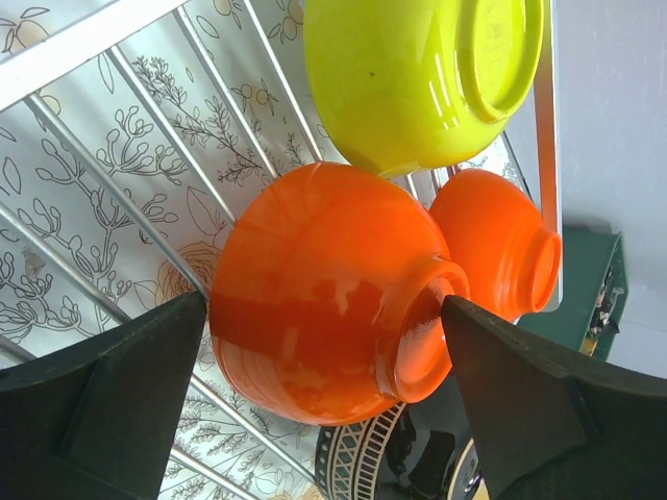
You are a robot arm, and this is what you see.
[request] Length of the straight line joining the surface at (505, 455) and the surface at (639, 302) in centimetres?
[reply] approximately 83.0cm
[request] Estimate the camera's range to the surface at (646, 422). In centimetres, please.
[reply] approximately 5.4cm
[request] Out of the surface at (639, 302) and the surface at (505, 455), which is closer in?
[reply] the surface at (505, 455)
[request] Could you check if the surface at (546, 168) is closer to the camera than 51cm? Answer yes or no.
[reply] yes
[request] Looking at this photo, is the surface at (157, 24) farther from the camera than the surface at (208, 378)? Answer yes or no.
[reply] no
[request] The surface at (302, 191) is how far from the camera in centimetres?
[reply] approximately 14.6cm
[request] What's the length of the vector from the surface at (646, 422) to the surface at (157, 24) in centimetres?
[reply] approximately 18.1cm
